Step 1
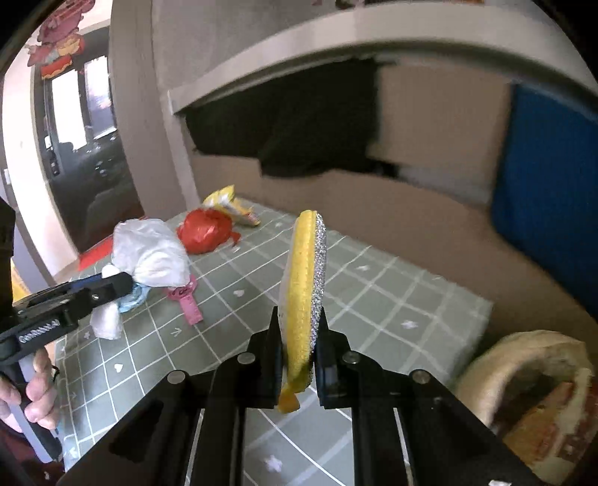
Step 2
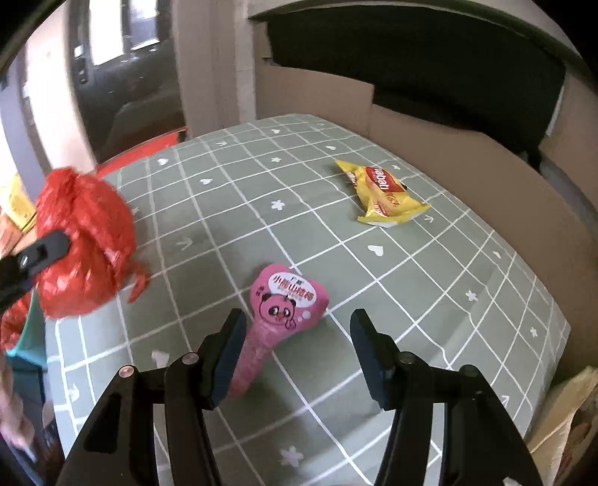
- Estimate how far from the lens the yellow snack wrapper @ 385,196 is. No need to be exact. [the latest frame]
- Roughly 232 mm.
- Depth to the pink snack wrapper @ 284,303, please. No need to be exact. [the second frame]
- The camera is 133 mm from the pink snack wrapper @ 284,303.
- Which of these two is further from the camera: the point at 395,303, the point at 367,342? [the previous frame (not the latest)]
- My answer is the point at 395,303.
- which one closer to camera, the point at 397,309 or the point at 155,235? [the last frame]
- the point at 397,309
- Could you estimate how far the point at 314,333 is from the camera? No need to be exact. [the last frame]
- The depth is 147 mm.
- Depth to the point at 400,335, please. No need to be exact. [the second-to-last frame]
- It's 215 mm away.
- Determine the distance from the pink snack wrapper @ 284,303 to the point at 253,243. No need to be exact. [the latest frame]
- Just about 77 mm.
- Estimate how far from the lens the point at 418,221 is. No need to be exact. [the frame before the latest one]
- The camera is 274 mm from the point at 418,221.
